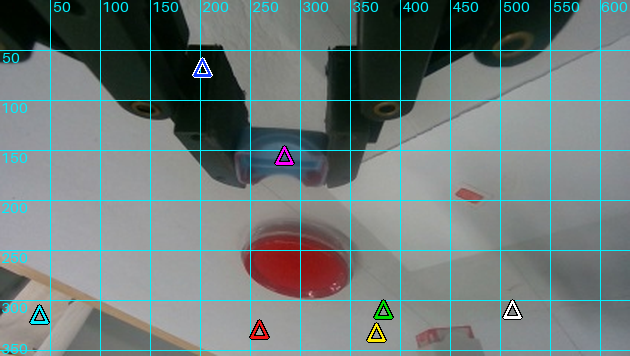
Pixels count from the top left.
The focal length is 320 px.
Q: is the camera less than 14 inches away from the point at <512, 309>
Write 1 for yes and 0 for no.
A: 1
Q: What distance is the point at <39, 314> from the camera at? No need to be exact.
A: Looks like 89 inches.
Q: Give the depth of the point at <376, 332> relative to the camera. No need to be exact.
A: I'd estimate 12 inches.
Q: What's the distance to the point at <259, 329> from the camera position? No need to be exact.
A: Roughly 14 inches from the viewpoint.
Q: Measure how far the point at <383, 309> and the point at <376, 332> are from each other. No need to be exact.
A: Best guess: 2 inches.
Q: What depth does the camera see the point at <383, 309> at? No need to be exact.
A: Close to 11 inches.
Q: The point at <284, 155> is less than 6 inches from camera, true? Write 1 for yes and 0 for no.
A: 1
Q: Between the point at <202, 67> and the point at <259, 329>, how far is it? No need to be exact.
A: Close to 13 inches.
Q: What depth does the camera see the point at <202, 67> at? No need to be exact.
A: Roughly 3 inches.
